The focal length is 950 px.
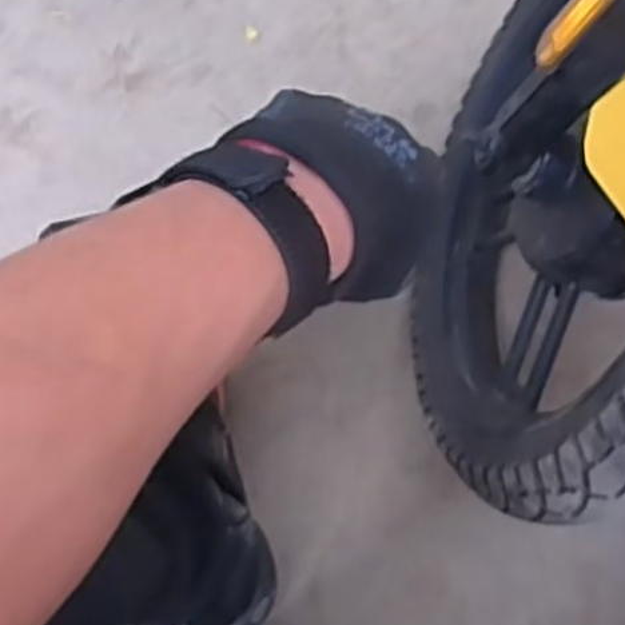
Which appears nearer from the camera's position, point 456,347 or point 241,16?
point 456,347

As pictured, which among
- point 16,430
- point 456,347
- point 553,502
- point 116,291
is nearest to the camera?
point 16,430

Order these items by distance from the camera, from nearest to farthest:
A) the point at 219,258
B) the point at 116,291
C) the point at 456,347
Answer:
the point at 116,291
the point at 219,258
the point at 456,347

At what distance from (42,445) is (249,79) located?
61.7 centimetres

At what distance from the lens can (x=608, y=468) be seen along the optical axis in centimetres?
43.8

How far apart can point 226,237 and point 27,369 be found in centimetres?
8.2

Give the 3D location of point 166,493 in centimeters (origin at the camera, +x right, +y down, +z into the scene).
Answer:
(-7.6, 9.4, 50.4)

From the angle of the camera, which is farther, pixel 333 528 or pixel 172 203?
pixel 333 528

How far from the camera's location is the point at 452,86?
0.778 metres

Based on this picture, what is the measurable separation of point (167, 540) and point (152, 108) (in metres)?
0.409

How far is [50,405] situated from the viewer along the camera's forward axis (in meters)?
0.212

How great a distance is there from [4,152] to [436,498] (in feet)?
1.437

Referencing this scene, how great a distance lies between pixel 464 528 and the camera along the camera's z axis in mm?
716

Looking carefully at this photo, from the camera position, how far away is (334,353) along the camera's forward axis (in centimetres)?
73.7

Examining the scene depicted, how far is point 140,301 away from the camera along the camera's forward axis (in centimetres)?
24.0

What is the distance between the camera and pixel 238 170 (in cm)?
29.4

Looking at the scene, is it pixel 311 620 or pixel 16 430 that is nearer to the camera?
pixel 16 430

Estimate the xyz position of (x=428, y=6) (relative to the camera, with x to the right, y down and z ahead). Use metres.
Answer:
(0.098, -0.259, 0.779)

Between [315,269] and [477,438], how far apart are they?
0.977 feet

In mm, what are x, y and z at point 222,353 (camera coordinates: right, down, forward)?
(-25, 11, 261)

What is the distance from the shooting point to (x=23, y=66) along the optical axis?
30.70 inches

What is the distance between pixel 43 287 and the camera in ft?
0.755

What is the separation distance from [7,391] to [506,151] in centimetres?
37.3
